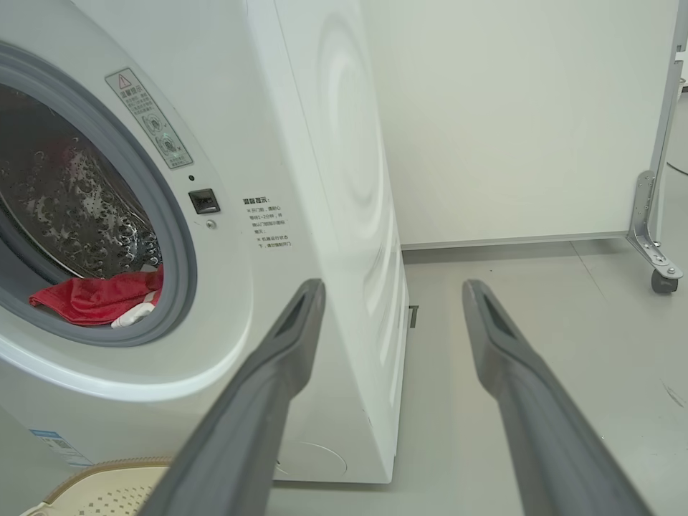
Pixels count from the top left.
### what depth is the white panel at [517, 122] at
761 millimeters

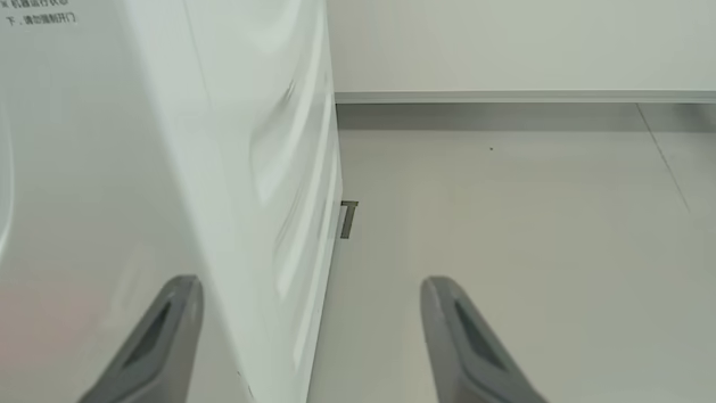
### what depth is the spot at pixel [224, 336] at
320 millimeters

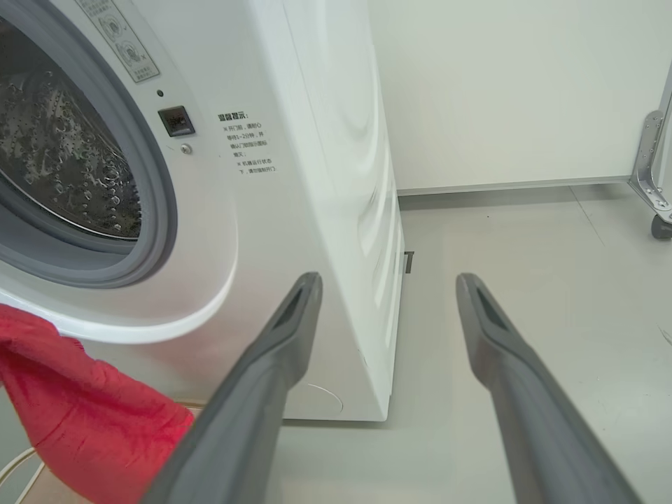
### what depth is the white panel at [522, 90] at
725 millimeters

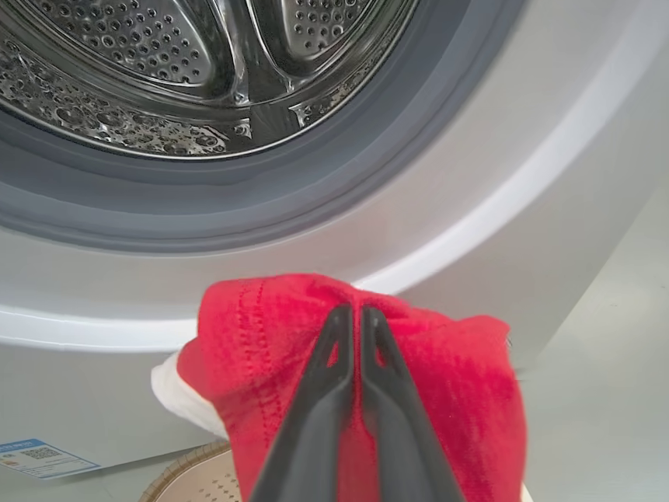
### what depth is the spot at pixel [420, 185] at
235 millimeters

